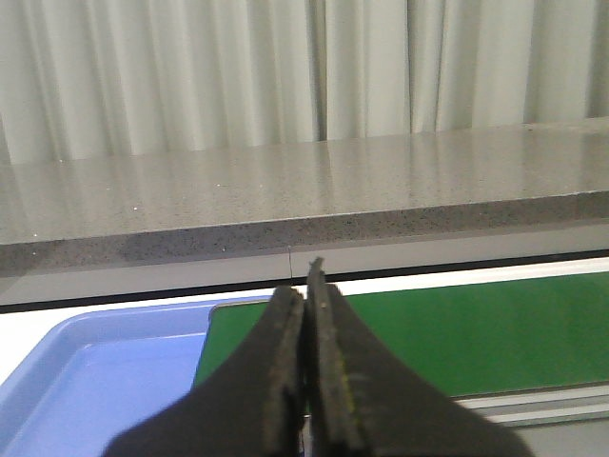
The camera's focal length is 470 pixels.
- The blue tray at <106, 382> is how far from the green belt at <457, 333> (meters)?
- About 0.329 m.
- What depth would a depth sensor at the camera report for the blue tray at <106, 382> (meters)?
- About 0.454 m.
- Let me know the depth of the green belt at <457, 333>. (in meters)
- About 0.370 m.
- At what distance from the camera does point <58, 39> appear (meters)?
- About 1.043 m.
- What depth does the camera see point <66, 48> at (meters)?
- About 1.051 m.
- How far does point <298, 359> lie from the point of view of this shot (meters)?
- About 0.082 m.
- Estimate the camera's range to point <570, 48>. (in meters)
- About 1.124 m.
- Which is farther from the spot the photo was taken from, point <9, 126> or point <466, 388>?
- Point <9, 126>.
